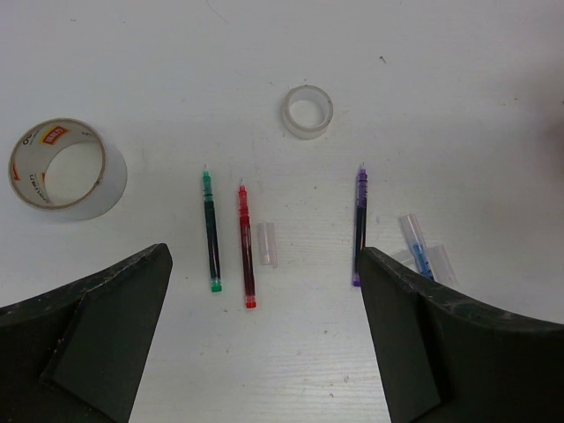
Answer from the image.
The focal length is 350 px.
Depth of the point at x=22, y=315 from the viewer? Roughly is fine. Don't use digits. seven centimetres
How far back from the lens is the small red label at x=55, y=134? Roughly is fine. Don't use digits. thirty-two centimetres
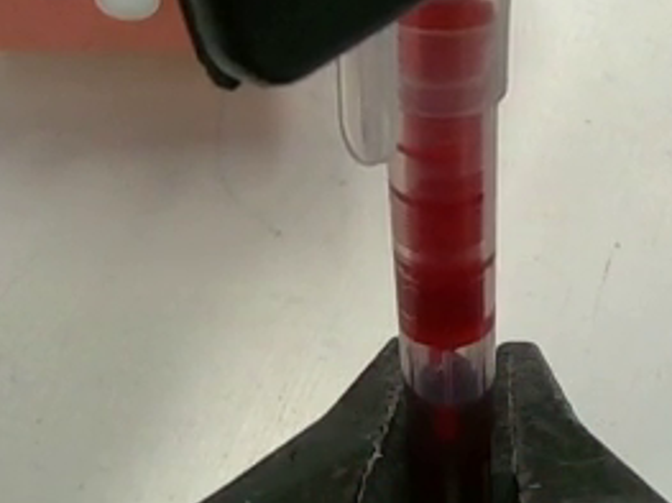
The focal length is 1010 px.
Depth of the red pen at x=448, y=241 from the viewer? Roughly is fine. Don't use digits. ten centimetres
How far back from the lens is the point at x=448, y=483? Roughly is fine. Don't use digits. eleven centimetres
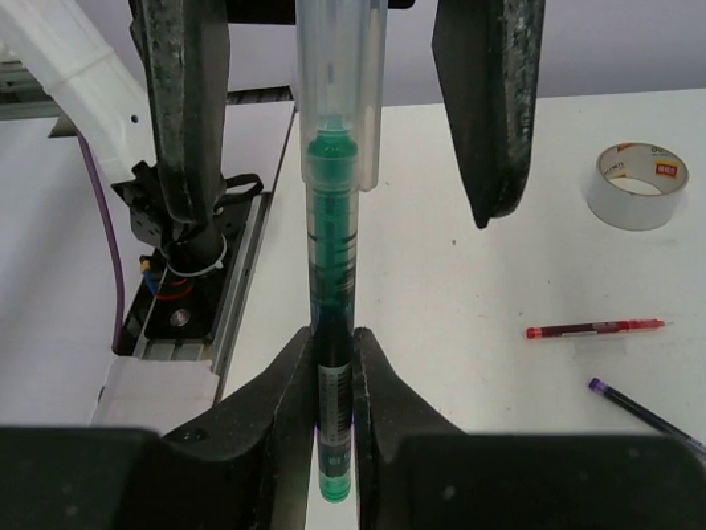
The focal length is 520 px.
Depth of the green pen at x=334, y=261 from the viewer? Roughly is fine. Don't use digits. ten centimetres
How far back from the lens is the point at x=135, y=325? Roughly is fine. Don't use digits. fifty-one centimetres
